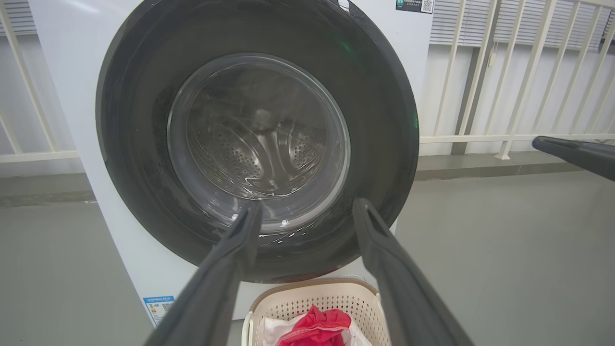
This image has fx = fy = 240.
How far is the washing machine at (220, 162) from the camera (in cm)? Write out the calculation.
Real span ≈ 52.5 cm
Edges: (82, 162), (416, 162)
Span in pixels = 416 - 82 = 334 px
Depth = focal length * real span / span in pixels = 240 * 52.5 / 334 = 37.7 cm
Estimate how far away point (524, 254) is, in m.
0.804
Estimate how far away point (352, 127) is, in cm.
37.3
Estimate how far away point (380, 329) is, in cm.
47.6
